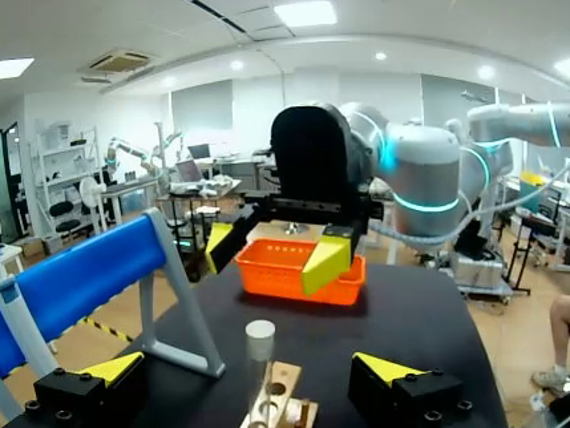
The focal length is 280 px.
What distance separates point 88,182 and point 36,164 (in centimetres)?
199.7

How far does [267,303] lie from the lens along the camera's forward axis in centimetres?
60.7

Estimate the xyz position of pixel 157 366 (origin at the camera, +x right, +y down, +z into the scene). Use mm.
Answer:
(-216, 260, 398)

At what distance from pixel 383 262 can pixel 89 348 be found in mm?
2529

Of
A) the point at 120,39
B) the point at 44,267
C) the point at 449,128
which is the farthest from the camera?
the point at 120,39

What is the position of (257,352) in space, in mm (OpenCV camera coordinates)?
(-18, 100, 187)

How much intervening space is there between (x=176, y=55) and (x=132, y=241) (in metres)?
4.310

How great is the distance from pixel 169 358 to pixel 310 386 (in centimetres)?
24.5

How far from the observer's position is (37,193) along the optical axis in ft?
10.561

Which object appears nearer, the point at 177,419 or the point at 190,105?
the point at 177,419

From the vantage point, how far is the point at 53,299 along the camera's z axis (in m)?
0.189

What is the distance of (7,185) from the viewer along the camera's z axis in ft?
10.987

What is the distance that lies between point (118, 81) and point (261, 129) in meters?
2.923

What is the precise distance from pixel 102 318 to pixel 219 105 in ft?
16.431

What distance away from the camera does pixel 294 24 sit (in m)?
2.829

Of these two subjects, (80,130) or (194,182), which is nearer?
(194,182)

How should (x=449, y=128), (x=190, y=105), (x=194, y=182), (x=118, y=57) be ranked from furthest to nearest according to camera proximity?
(x=190, y=105) > (x=118, y=57) > (x=194, y=182) > (x=449, y=128)

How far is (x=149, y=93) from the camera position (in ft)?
17.614

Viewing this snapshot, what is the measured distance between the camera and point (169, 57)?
3.605 m

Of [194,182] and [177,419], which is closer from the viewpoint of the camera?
[177,419]

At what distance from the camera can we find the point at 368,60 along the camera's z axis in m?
4.132

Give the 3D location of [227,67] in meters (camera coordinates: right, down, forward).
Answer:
(-0.906, -2.635, 4.451)

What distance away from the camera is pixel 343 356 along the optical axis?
1.445 ft
